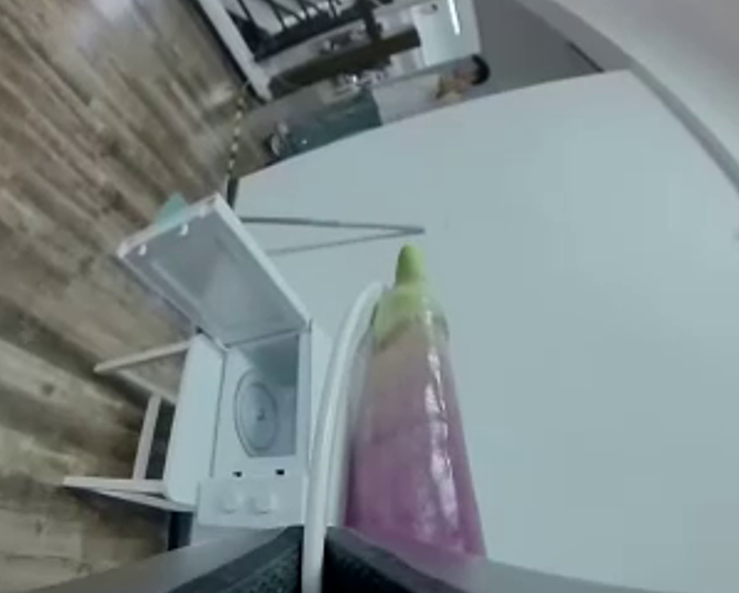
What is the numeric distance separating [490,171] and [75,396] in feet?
4.99

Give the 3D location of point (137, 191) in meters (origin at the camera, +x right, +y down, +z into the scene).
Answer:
(-0.836, -0.412, 1.204)

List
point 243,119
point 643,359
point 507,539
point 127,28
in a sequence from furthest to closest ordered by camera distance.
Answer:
point 243,119, point 127,28, point 643,359, point 507,539

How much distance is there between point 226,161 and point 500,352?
5.504 feet

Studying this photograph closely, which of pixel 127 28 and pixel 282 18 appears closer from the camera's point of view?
pixel 127 28

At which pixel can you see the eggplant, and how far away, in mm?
(404, 438), 110 mm

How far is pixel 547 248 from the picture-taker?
44.03 inches

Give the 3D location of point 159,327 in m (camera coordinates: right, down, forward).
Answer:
(-0.726, 0.095, 1.163)

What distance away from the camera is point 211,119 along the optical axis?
6.002ft

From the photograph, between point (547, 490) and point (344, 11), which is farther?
point (344, 11)

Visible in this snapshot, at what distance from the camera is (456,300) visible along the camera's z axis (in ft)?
3.64

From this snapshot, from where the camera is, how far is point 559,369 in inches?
36.23

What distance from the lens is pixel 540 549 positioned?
2.318 feet

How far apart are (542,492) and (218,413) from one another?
2.538 feet

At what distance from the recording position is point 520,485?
2.616ft

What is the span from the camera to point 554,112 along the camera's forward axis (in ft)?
4.71

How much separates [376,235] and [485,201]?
0.39m

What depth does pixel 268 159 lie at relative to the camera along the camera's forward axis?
2324mm
